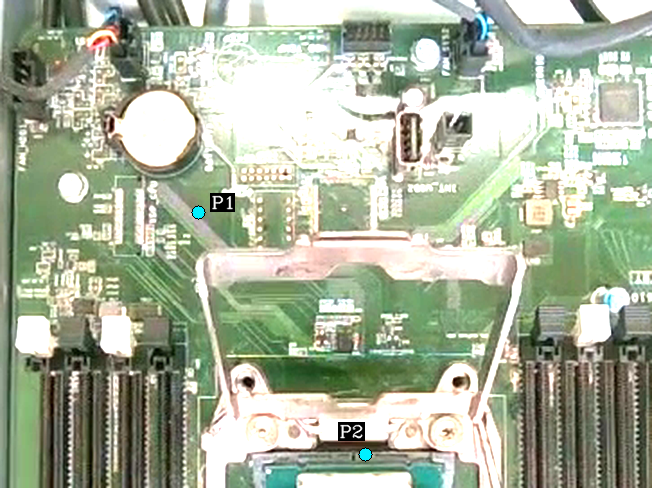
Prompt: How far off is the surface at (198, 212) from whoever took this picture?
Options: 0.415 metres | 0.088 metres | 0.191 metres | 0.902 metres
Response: 0.191 metres

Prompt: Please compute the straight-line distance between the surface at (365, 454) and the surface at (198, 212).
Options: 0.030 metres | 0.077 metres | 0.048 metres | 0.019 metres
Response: 0.077 metres

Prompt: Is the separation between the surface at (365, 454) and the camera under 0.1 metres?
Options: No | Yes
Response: No

